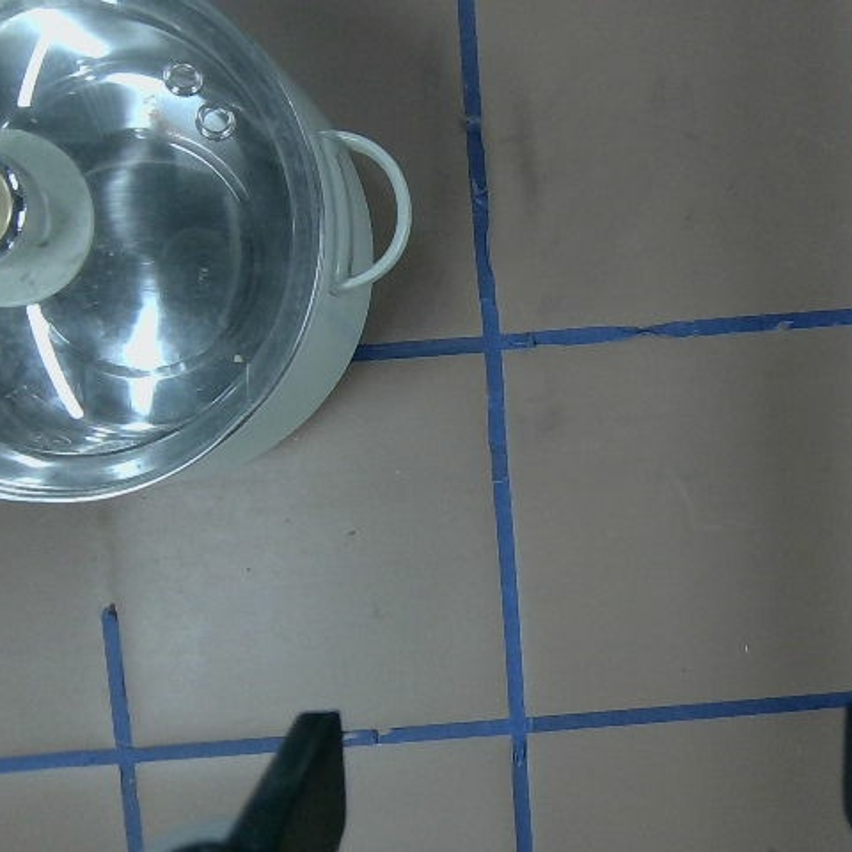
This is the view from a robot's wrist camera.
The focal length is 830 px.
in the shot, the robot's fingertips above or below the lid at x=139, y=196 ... below
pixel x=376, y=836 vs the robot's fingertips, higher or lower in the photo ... lower
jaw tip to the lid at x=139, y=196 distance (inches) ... 14
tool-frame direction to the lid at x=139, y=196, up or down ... up
